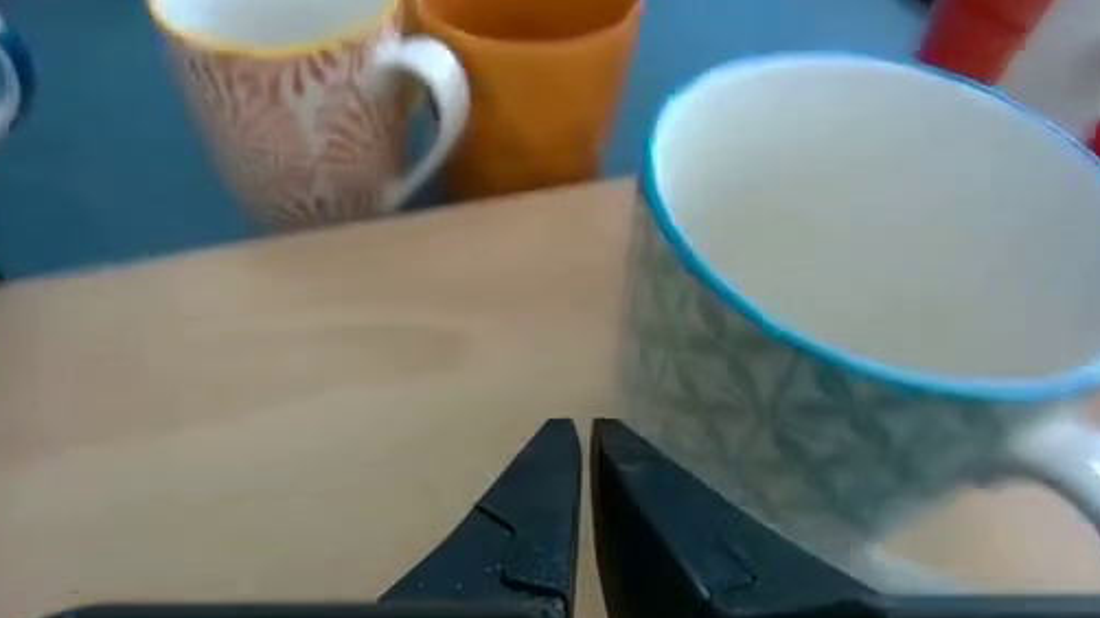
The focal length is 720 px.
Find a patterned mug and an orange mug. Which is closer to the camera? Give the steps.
Patterned mug: at (279, 18), depth ≈ 25.0 cm
Orange mug: at (531, 7), depth ≈ 29.8 cm
Depths: 25.0 < 29.8
Answer: patterned mug
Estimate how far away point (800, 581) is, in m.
0.062
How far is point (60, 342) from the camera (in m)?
0.220
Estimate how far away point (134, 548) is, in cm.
18.3
